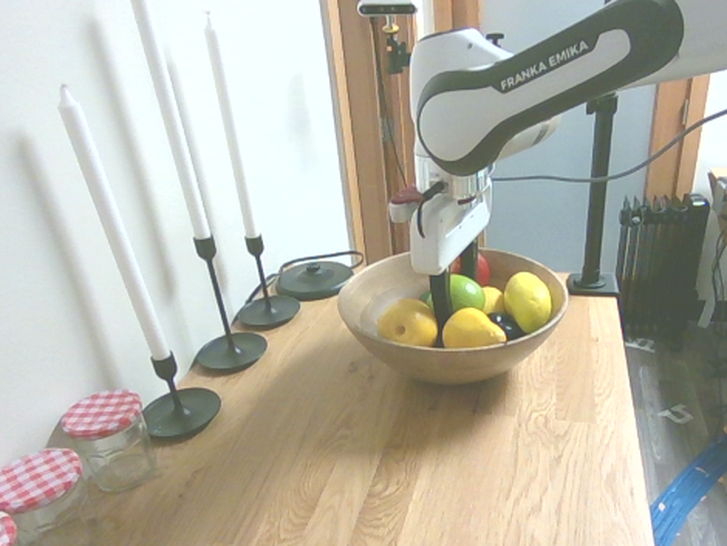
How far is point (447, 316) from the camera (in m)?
0.788
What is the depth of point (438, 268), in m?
0.708
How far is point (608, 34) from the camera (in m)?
0.479
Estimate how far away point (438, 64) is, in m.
0.654
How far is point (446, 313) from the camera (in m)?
0.785
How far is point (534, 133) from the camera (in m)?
0.625
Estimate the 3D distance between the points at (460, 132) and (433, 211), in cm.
13.3
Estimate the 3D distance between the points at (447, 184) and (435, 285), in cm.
12.6
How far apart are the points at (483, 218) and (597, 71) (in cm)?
34.8
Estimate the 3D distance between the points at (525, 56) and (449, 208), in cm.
22.0
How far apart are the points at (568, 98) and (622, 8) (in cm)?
7.5
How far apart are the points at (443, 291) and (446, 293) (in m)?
0.004
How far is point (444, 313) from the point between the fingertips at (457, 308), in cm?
5.4
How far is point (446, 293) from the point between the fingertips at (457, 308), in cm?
7.6
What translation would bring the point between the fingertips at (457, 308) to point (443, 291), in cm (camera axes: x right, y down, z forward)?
-2.3, -1.9, -7.1
